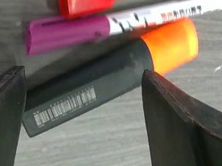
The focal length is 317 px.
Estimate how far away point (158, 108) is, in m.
0.11
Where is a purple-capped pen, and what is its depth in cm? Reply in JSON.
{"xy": [131, 21], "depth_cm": 16.4}
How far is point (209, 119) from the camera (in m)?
0.09
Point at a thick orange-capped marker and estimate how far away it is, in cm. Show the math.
Location: (107, 81)
Endpoints: (100, 57), (118, 95)
Span in the image = √((118 - 100)² + (95 - 57)²) = 42 px
Actual span ≈ 2.2 cm
Depth = focal length × actual span / span in the image = 317 × 2.2 / 42 = 16.6 cm
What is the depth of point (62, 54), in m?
0.16
